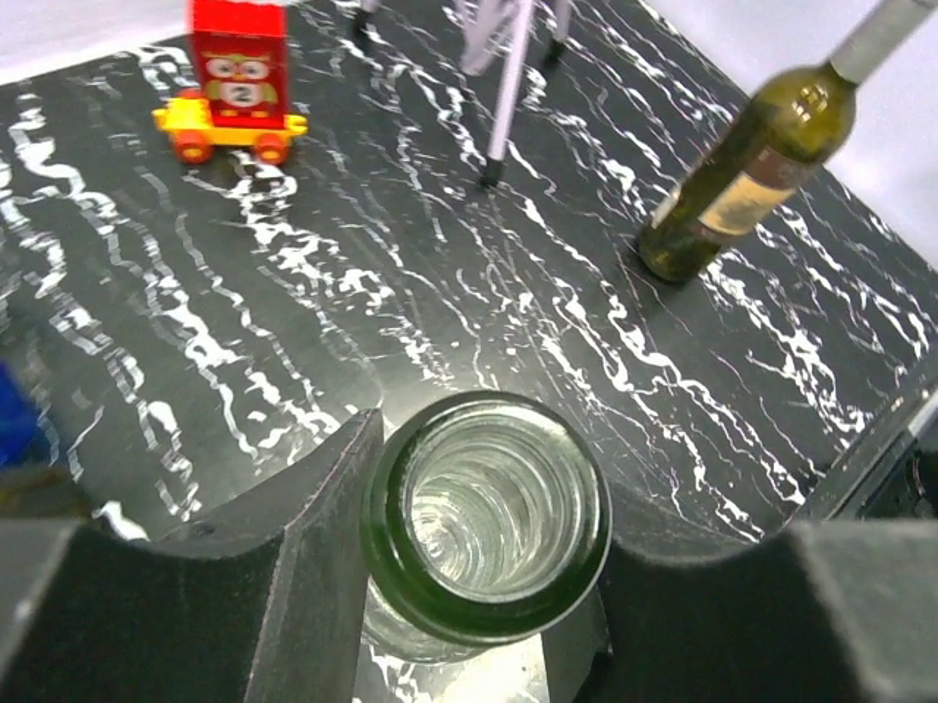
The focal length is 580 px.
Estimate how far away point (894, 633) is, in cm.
3.1
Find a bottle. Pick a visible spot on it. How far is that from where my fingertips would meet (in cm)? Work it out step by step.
Where the fingertips would meet: pixel (450, 426), depth ≈ 14.9 cm
Bottle: pixel (793, 125), depth ≈ 39.5 cm
Ahead = object depth - fingertip depth = 39.5 - 14.9 = 24.6 cm
Right of the fingertips ≈ 23.6 cm
Down from the fingertips ≈ -17.9 cm
Distance = √(ahead² + right² + down²) = √(24.6² + 23.6² + (-17.9)²) = 38.5 cm
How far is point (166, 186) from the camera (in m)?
0.484
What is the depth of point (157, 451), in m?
0.396
